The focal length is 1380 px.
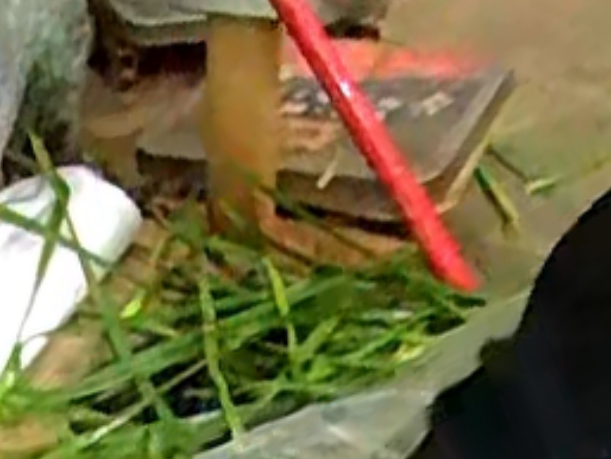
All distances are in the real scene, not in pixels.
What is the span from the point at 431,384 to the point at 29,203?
452 mm

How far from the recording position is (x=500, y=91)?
4.440 feet

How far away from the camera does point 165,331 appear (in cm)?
89.7

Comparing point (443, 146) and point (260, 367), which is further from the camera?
point (443, 146)

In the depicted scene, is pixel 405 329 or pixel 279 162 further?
pixel 279 162

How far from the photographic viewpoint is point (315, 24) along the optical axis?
3.382 feet

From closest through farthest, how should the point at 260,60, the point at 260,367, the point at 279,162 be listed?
1. the point at 260,367
2. the point at 279,162
3. the point at 260,60

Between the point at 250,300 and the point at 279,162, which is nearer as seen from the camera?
the point at 250,300

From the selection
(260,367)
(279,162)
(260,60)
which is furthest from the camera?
(260,60)

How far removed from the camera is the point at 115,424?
80.8 cm

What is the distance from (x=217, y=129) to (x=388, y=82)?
0.587 ft

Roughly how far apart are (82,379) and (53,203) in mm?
155

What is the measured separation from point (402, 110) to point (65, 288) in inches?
18.19

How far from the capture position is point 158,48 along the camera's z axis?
1456mm

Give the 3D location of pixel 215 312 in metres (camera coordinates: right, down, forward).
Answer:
(-0.059, 0.054, 0.896)

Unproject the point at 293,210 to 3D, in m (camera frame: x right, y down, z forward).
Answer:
(-0.010, -0.015, 1.131)

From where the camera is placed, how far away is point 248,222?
3.467 ft

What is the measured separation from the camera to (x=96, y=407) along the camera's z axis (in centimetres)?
82.5

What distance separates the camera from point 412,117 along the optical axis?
1.259 meters

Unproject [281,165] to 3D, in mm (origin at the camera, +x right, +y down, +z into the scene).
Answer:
(-21, -55, 1193)

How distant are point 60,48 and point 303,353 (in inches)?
22.21

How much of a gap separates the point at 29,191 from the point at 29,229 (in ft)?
0.141

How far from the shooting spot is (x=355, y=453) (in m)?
0.575
